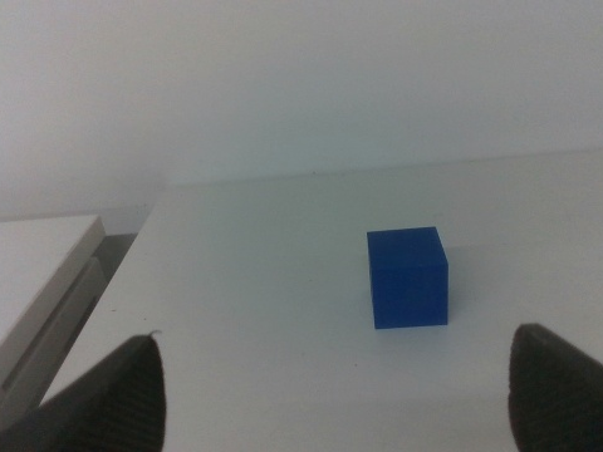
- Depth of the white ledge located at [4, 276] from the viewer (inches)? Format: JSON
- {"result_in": 21.0}
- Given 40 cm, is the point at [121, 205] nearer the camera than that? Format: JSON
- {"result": false}
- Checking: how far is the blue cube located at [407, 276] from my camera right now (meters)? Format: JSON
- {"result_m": 0.371}
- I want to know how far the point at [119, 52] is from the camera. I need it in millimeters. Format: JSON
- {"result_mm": 584}
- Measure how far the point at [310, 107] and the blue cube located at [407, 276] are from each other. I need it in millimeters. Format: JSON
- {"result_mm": 286}
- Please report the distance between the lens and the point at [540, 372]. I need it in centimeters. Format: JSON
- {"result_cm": 10.1}
